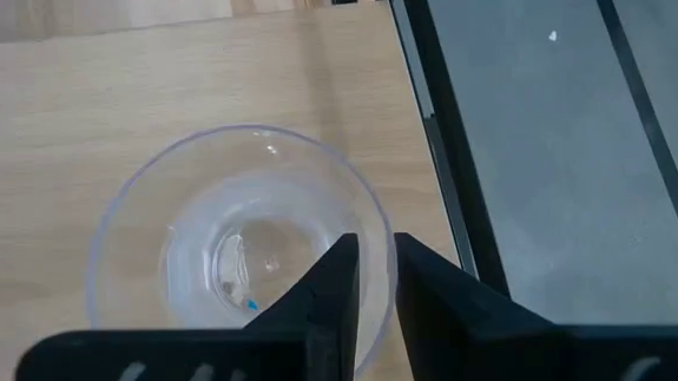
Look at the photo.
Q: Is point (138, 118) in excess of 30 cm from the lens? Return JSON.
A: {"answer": false}
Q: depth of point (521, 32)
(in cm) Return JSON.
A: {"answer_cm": 129.6}
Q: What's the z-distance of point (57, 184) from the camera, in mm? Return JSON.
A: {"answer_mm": 163}
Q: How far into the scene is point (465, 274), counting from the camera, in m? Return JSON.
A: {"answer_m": 0.079}
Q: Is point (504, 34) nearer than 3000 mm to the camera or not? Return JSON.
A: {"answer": true}
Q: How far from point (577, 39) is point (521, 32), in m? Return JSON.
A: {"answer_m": 0.216}
